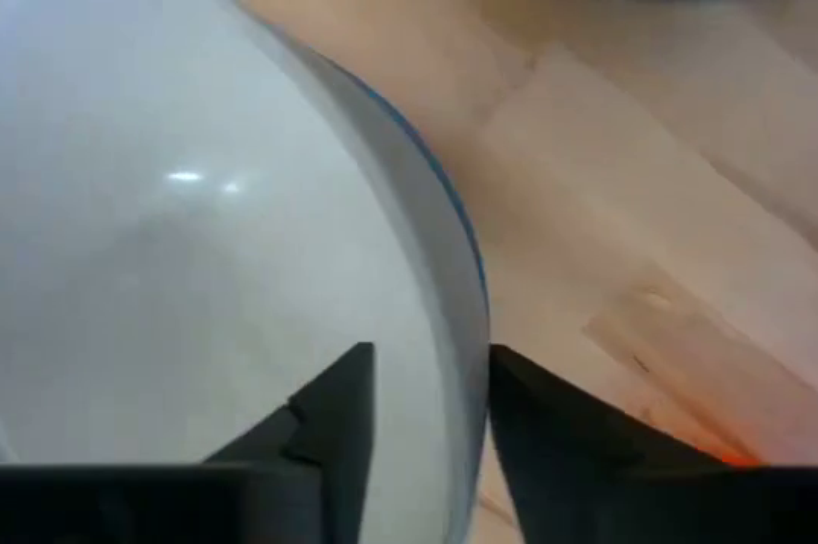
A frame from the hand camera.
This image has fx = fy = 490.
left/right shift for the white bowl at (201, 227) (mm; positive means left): 66
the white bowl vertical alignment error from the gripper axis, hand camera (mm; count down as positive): -19
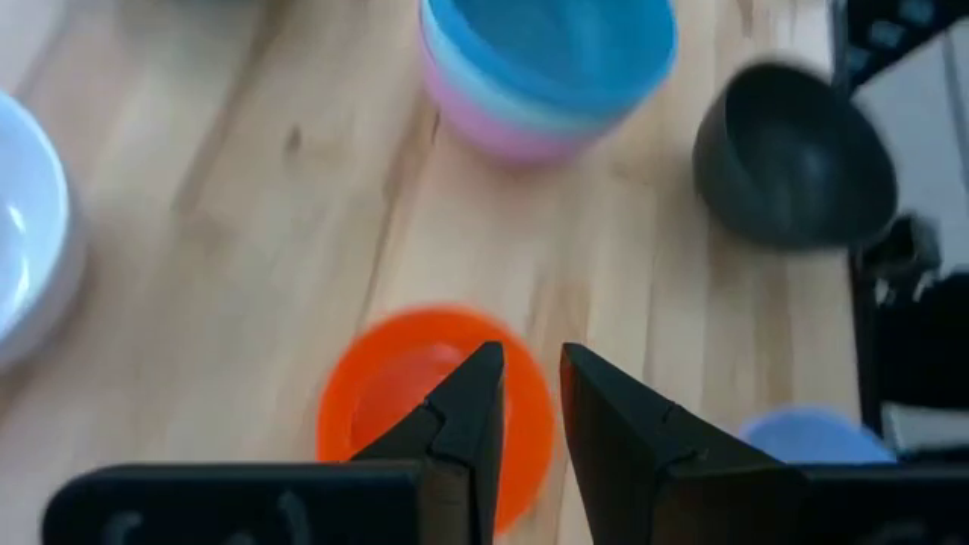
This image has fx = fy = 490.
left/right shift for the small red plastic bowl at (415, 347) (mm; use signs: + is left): 52
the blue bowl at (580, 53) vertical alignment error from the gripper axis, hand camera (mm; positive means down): -84
